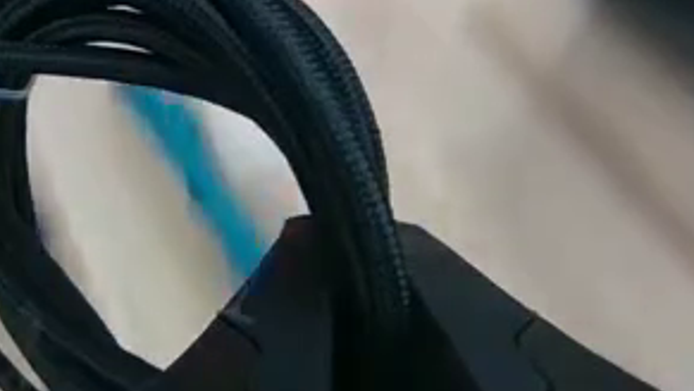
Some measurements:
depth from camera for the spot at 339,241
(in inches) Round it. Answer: 4
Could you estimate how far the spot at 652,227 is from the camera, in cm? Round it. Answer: 25
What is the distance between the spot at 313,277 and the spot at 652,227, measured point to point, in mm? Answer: 191
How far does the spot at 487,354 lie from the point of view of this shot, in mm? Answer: 72
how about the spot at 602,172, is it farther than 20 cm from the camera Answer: Yes.
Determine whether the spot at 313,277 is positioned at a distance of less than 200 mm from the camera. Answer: Yes.
